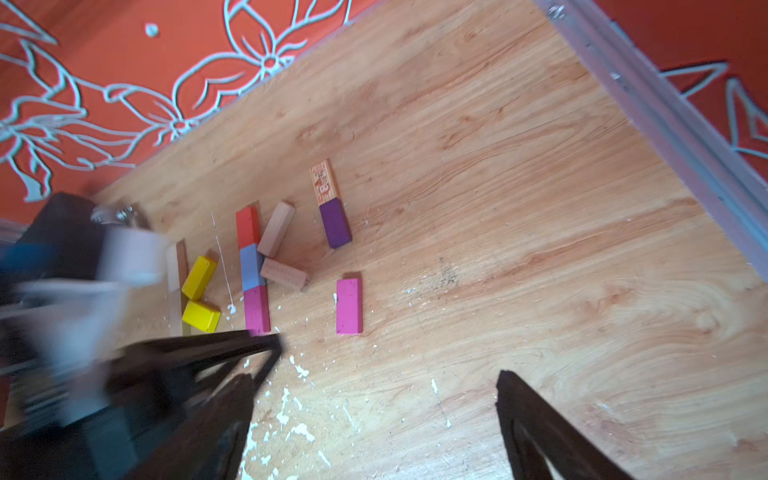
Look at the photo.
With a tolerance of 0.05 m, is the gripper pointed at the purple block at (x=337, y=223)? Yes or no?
No.
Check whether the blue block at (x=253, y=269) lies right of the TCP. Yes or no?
No.
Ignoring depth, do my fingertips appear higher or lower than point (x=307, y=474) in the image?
Higher.
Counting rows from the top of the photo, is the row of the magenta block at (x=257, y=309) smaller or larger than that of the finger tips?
Smaller.
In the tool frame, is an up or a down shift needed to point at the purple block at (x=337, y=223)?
Down.
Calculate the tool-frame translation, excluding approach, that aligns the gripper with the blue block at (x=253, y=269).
Left 0.181 m, down 0.128 m.
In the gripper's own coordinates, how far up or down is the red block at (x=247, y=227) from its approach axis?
Down 0.088 m.
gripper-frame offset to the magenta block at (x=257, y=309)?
Left 0.166 m, down 0.163 m, forward 0.224 m.
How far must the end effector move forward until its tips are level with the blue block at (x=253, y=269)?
0.264 m.
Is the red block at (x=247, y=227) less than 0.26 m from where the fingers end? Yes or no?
No.
